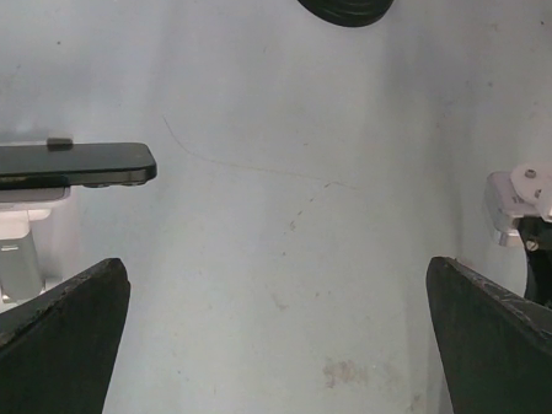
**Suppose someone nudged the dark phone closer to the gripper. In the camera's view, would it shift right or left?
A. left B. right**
B.

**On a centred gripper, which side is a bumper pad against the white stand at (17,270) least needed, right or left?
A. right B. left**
A.

